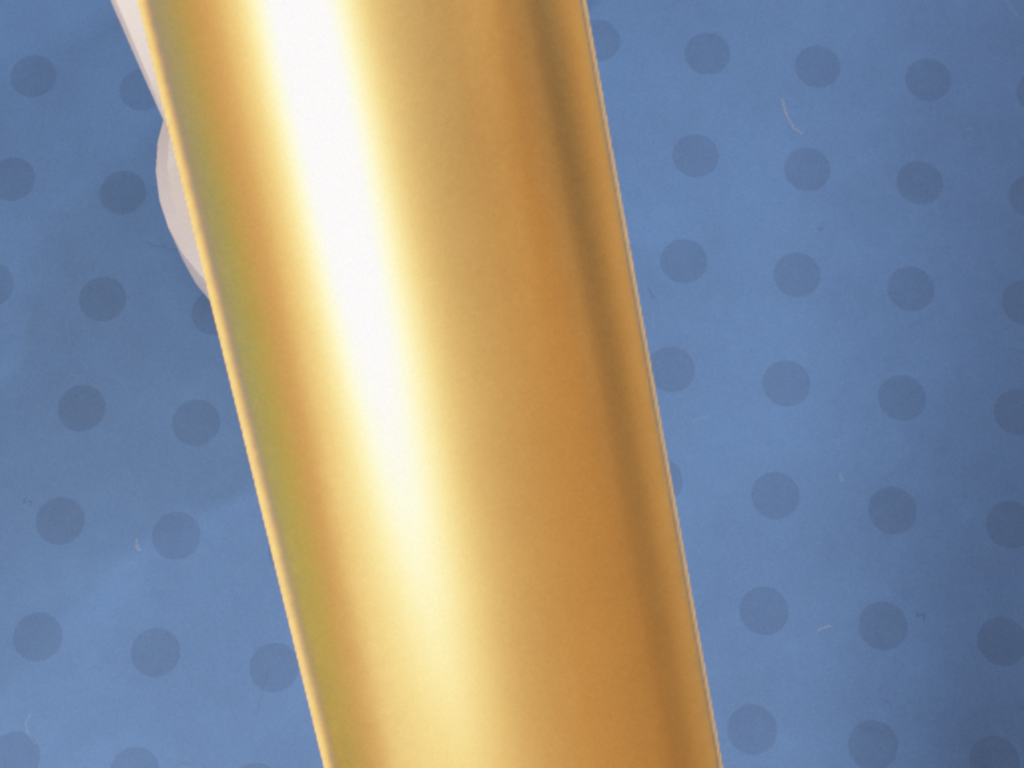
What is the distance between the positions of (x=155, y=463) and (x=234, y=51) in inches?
15.10

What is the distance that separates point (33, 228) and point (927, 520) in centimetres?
28.8

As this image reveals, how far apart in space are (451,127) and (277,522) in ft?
0.23

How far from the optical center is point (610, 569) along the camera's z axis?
1.019 ft

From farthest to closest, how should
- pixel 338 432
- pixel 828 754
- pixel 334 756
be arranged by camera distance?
pixel 828 754 > pixel 334 756 > pixel 338 432

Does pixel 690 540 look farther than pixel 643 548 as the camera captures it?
Yes

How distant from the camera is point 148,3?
0.30 metres

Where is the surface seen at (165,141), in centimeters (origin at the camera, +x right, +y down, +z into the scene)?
(-10.3, -7.2, 64.7)

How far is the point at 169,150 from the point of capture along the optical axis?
0.65 m

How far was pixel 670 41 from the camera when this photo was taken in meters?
0.69

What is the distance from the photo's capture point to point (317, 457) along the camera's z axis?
0.30m

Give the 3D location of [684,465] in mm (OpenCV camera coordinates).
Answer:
(52, 25, 654)

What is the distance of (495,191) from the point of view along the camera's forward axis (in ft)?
0.95

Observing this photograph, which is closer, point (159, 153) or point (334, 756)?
point (334, 756)

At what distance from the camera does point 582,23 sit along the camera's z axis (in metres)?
0.30

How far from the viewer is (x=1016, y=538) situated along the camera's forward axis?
64.8cm

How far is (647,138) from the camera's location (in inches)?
26.89

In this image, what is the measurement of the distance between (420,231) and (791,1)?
0.43m

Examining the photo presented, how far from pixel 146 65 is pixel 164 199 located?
181 mm

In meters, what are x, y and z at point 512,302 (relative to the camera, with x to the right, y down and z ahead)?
(0.000, -0.011, 0.294)

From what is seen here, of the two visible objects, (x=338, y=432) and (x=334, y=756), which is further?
(x=334, y=756)

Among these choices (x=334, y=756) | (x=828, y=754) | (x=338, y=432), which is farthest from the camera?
(x=828, y=754)

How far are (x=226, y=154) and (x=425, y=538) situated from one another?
2.33 inches
